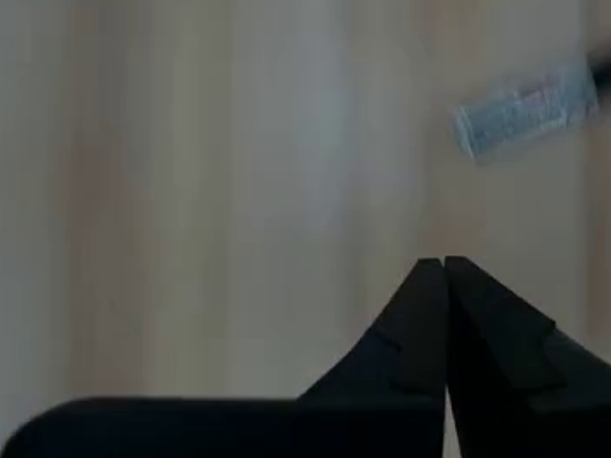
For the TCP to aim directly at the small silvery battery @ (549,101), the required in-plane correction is 1.1 inches to the right and 1.1 inches up.
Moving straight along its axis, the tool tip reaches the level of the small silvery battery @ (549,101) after 1.2 inches.
